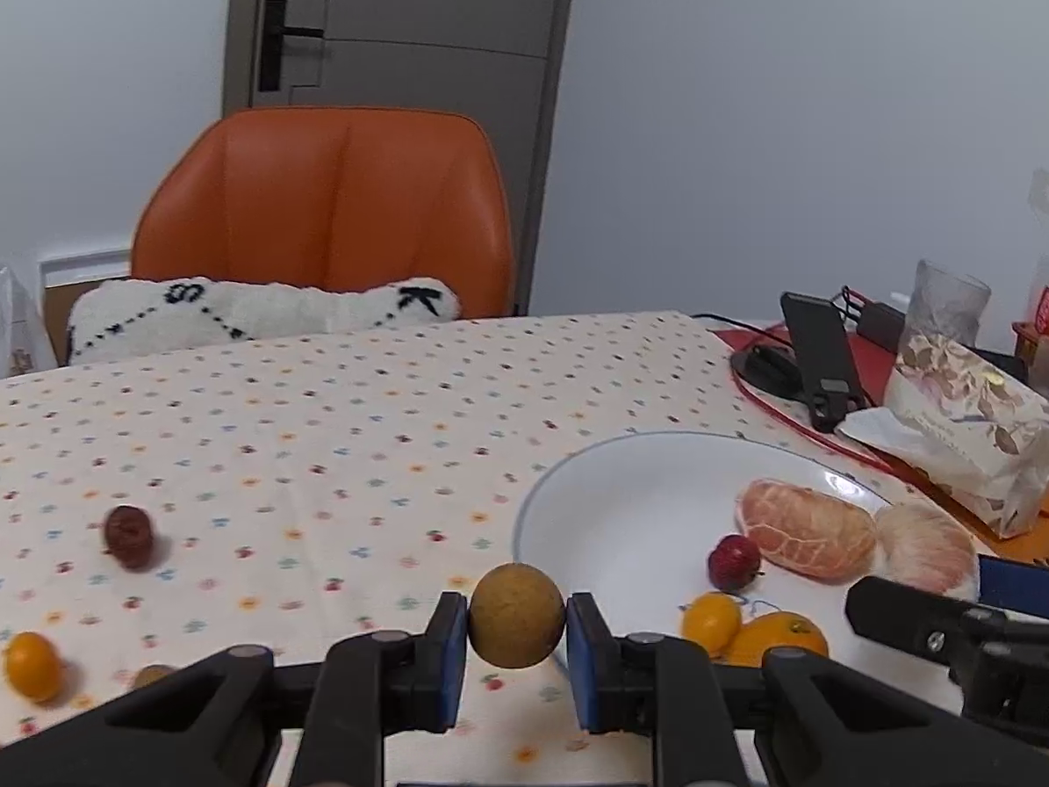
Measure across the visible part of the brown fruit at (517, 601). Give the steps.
True size ≈ 2.5 cm
Endpoints: (512, 669), (520, 563)
Apparent size = sqrt((520 - 512)^2 + (669 - 563)^2) = 106 px
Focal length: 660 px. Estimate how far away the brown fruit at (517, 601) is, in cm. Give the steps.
Distance from the camera = focal length * true size / apparent size = 660 * 2.5 / 106 = 15.6 cm
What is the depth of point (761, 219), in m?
1.064
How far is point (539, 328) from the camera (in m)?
0.527
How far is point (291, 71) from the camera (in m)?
1.287
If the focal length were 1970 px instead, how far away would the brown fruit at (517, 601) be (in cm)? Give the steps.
Distance from the camera = focal length * true size / apparent size = 1970 * 2.5 / 106 = 46.5 cm
